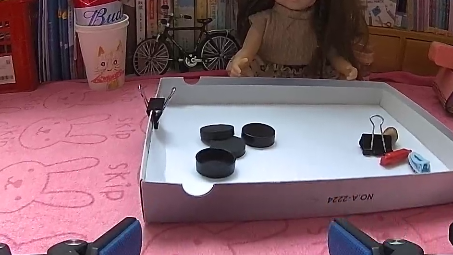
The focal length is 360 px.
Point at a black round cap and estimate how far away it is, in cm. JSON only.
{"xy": [259, 135], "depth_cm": 35.3}
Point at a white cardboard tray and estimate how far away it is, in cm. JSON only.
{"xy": [302, 157], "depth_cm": 34.4}
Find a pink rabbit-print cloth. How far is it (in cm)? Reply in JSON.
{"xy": [32, 170], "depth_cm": 29.3}
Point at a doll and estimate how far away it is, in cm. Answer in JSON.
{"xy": [299, 12], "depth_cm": 48.1}
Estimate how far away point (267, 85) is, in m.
0.453
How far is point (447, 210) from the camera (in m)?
0.274
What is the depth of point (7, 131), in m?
0.363
